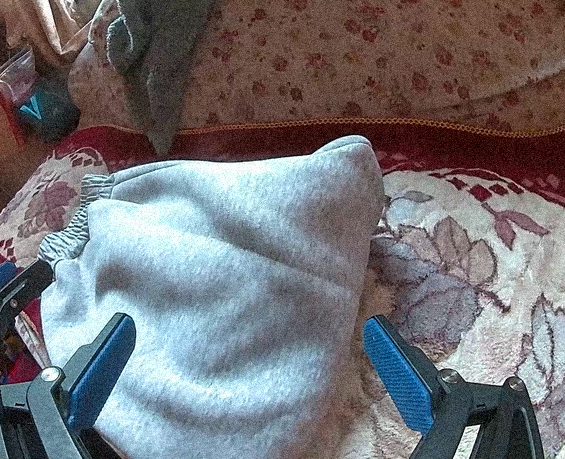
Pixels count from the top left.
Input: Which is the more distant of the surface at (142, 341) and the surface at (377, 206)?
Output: The surface at (377, 206).
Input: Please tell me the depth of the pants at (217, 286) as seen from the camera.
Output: Approx. 14 centimeters.
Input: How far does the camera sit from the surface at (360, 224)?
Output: Approx. 16 centimeters.
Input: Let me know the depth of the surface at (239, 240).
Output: Approx. 15 centimeters.
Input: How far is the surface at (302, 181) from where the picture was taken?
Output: Approx. 15 centimeters.
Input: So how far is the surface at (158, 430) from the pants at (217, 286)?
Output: Approx. 9 centimeters.
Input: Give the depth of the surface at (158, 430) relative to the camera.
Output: Approx. 10 centimeters.
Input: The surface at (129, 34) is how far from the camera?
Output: Approx. 40 centimeters.
